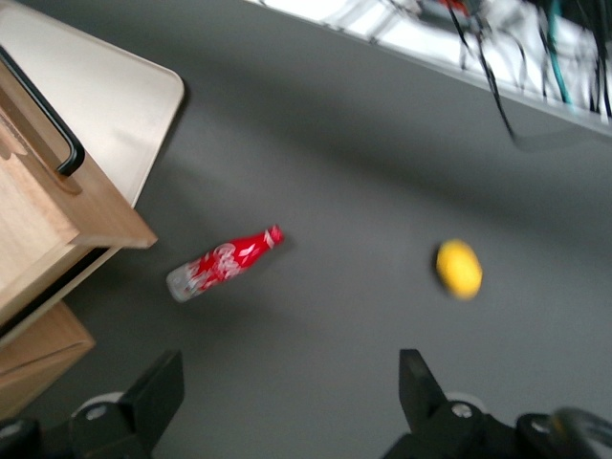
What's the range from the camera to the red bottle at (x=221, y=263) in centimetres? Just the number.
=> 56.4
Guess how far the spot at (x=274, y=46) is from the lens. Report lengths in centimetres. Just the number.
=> 60.8
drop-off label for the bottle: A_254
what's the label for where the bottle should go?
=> the bottle should go to A_254.
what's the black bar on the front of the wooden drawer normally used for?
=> pulling the drawer open
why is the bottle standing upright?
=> it isn't, it's lying on its side
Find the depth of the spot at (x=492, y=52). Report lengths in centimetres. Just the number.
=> 58.2
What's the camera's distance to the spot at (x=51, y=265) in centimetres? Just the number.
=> 29.7
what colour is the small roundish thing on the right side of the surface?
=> it's yellow.
